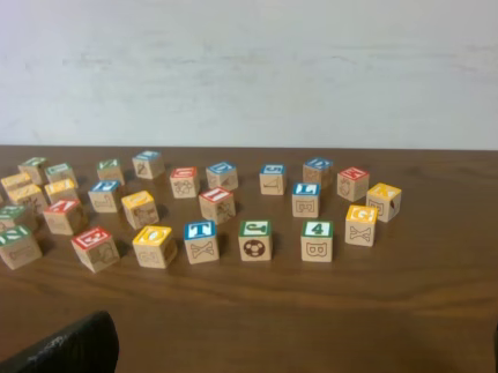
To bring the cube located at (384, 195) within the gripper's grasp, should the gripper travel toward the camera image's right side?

Yes.

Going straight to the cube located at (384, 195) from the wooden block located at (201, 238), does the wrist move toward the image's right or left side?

Right.

